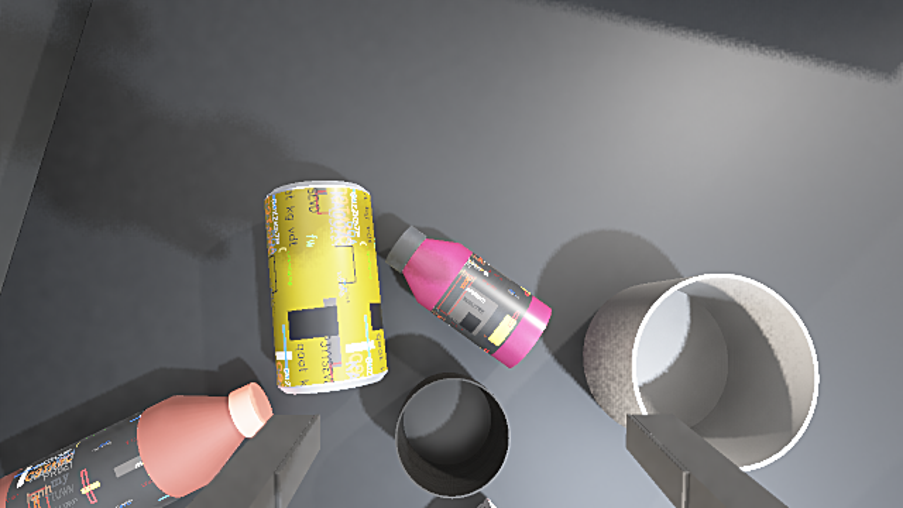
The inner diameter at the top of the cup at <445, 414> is 0.065 m.
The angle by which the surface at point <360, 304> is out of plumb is 45°.
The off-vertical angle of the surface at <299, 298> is 72°.
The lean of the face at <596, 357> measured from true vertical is 0°.
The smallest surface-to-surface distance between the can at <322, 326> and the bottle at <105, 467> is 0.016 m.
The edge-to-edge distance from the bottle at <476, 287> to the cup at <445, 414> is 0.019 m.
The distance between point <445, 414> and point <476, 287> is 0.097 m.
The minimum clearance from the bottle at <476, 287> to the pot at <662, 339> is 0.037 m.
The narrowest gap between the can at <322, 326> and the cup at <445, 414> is 0.020 m.
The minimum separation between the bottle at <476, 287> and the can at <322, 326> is 0.006 m.
